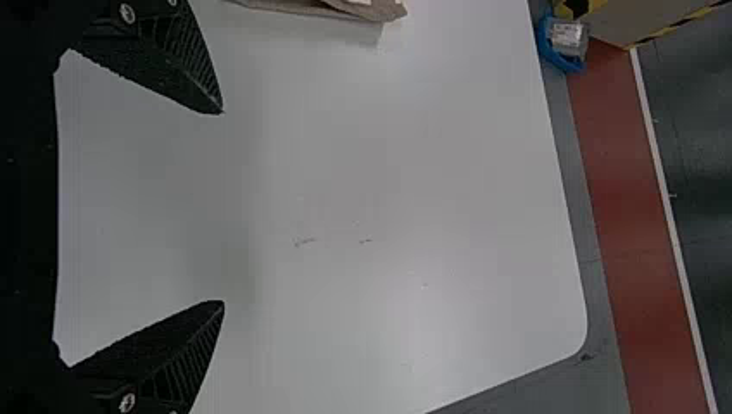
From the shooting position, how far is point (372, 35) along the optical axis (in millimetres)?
327

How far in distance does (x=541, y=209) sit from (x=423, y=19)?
23.1 centimetres

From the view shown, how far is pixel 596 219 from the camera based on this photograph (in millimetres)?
1950

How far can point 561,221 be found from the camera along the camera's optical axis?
0.42 m

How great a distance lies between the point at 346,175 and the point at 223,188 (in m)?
0.09

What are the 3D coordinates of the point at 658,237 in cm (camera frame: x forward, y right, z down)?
(227.6, 175.9, 19.5)

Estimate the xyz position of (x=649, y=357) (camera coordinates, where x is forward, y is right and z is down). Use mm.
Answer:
(1977, 1482, 813)

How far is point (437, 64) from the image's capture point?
362mm

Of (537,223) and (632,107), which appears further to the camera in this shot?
(632,107)

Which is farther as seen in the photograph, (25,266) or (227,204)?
(227,204)

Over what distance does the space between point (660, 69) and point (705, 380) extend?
6.965ft

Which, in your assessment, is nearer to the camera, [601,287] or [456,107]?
[456,107]

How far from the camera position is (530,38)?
1.487 ft

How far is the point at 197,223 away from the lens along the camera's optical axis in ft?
0.75

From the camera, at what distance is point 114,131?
0.21 m

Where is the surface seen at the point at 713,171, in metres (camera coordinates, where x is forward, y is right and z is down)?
(2.906, 2.676, -0.265)

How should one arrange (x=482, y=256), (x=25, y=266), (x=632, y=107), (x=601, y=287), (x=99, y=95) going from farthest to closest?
(x=632, y=107) > (x=601, y=287) > (x=482, y=256) > (x=99, y=95) > (x=25, y=266)

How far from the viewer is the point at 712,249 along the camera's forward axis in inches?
102.38

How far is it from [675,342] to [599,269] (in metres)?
0.81

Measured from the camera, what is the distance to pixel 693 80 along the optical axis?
3052 mm

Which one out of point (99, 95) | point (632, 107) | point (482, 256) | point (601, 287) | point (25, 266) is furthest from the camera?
point (632, 107)

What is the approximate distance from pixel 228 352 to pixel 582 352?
189.8 centimetres

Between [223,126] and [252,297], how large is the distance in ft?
0.37
